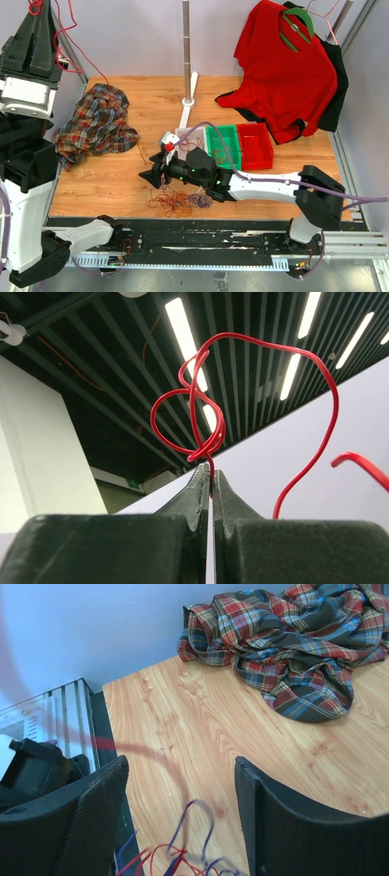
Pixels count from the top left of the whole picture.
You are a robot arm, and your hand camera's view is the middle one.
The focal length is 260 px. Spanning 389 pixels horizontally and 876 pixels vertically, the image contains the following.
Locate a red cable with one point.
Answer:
(194, 413)

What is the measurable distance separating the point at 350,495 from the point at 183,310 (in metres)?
1.450

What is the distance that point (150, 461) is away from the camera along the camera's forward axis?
3669 mm

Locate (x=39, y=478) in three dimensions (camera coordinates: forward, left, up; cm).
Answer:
(108.8, 62.1, -16.0)

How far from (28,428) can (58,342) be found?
53.0cm

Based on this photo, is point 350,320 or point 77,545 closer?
point 77,545

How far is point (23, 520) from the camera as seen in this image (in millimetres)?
915

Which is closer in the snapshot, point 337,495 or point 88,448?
point 337,495

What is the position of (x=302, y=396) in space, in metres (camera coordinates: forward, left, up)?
(4.021, -1.690, 0.656)

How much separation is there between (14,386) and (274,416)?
11.828ft

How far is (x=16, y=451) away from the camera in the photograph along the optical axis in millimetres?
1062

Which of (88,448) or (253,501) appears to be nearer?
(253,501)

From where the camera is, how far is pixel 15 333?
1.188 meters

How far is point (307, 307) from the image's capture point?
225.0 cm

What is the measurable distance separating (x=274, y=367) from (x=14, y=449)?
103.18 inches

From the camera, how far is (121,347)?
5.874 feet

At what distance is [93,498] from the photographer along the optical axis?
1.383 meters

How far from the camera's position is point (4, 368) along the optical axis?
1.331 metres
